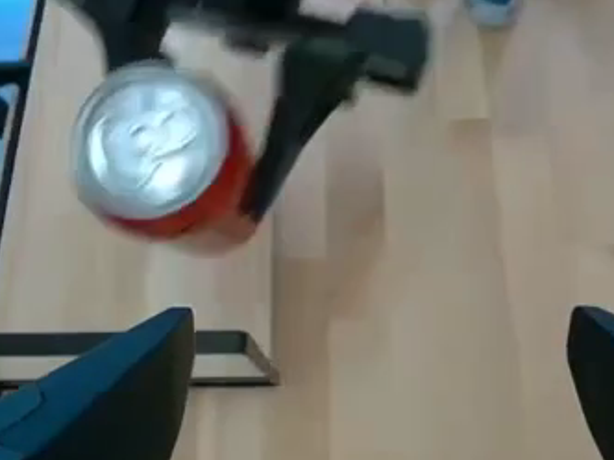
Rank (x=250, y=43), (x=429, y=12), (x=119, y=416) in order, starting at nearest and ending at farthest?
(x=119, y=416)
(x=250, y=43)
(x=429, y=12)

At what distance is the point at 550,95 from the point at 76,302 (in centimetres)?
42.0

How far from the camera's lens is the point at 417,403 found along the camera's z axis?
1.405ft

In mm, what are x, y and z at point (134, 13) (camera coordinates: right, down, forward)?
(-76, -95, 265)

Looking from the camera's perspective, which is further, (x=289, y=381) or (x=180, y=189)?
(x=289, y=381)

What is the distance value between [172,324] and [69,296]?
35.4cm

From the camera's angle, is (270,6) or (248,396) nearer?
(270,6)

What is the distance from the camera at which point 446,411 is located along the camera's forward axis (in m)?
0.425

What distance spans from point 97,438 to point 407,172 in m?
0.441

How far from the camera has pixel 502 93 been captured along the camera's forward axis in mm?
518

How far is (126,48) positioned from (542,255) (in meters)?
0.345

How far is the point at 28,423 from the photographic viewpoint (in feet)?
0.213

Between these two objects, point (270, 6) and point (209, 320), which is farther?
point (209, 320)

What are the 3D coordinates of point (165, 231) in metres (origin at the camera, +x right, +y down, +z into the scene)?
(-0.054, 0.001, 0.231)

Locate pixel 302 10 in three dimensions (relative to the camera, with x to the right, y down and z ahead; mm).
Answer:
(-2, -100, 271)

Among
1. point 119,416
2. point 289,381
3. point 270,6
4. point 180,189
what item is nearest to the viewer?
point 119,416

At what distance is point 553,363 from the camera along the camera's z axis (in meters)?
0.435

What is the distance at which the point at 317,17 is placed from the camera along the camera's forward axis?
0.269 m

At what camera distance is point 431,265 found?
465 mm

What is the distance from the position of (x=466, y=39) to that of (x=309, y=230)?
232 mm

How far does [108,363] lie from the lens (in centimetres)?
8.1

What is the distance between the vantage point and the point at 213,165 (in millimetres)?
214

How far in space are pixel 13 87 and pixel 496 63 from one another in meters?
0.426
